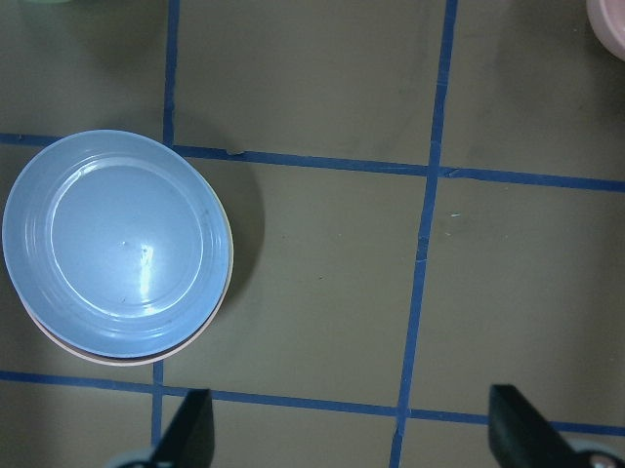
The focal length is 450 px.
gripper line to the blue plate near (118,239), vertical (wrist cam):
0.9 inches up.
